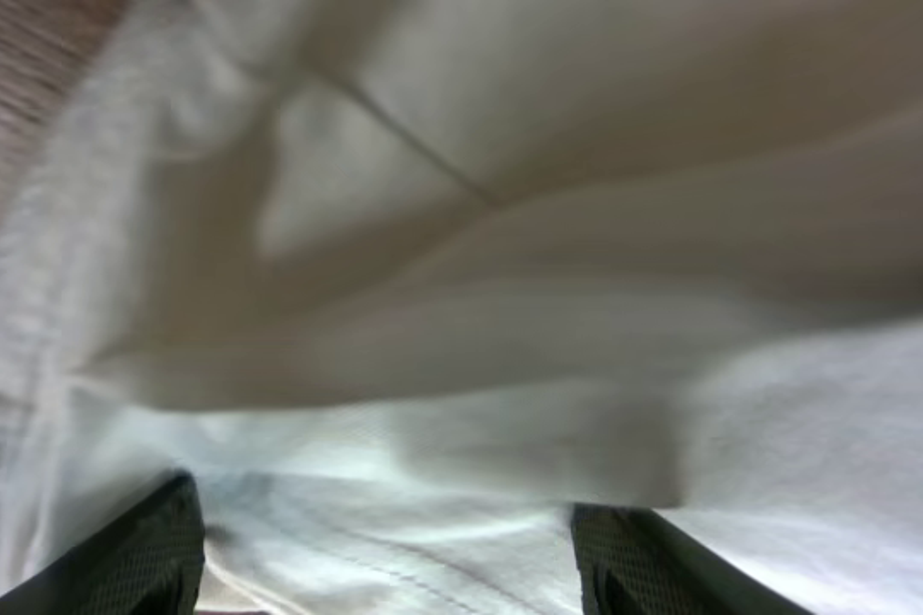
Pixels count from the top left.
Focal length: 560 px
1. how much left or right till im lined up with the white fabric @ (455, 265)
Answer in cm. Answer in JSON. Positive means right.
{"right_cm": 1.0}
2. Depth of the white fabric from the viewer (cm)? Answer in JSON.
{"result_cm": 7.6}
